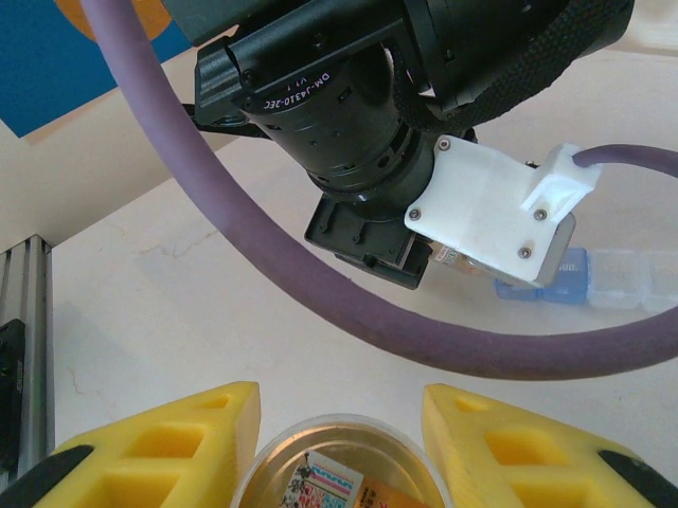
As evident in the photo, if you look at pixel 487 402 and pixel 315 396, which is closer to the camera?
pixel 487 402

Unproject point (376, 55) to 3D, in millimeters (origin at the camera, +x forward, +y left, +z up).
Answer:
(141, -14, 68)

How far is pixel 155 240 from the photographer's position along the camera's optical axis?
509 millimetres

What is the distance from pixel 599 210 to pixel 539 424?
31.7cm

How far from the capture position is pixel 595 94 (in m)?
0.436

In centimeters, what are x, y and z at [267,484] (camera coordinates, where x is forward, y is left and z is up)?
(8.2, 1.4, -4.6)

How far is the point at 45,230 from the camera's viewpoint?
2.079 feet

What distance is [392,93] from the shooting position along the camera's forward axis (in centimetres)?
15.2

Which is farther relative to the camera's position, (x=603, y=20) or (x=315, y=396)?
(x=315, y=396)

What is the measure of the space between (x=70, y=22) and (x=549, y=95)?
1.968ft

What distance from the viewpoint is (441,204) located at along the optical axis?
0.203 metres

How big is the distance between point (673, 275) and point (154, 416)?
12.67 inches

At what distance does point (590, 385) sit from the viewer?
240mm

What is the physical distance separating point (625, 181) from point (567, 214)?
204 mm

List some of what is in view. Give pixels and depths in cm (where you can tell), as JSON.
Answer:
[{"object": "pill box", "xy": [582, 277], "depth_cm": 26.7}, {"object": "thick purple cable", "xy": [350, 307]}, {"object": "round clear cap", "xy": [339, 470]}]

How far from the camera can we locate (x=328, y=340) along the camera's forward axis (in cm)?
32.3

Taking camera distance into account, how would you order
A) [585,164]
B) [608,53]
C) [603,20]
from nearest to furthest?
[603,20] < [585,164] < [608,53]

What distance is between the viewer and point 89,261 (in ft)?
1.723
